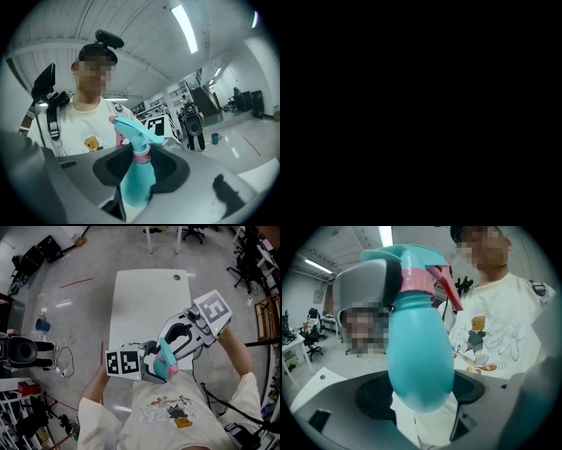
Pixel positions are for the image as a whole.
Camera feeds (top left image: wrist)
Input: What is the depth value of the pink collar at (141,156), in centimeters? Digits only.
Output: 9.2
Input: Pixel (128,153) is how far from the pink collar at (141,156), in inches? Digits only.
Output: 0.8
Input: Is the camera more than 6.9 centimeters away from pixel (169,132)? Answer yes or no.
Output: yes
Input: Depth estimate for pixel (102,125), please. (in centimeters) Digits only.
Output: 22.7
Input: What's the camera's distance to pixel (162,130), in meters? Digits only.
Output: 0.152
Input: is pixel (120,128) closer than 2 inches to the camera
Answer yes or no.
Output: no
